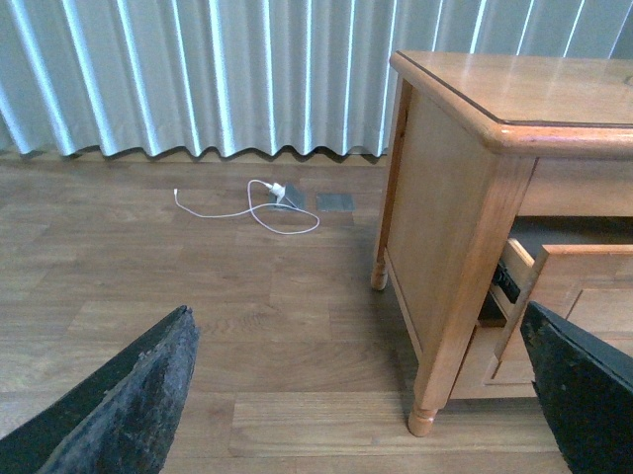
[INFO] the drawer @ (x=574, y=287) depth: 33.9 cm
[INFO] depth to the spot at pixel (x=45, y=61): 131.7 cm
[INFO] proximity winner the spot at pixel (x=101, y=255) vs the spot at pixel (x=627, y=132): The spot at pixel (x=627, y=132)
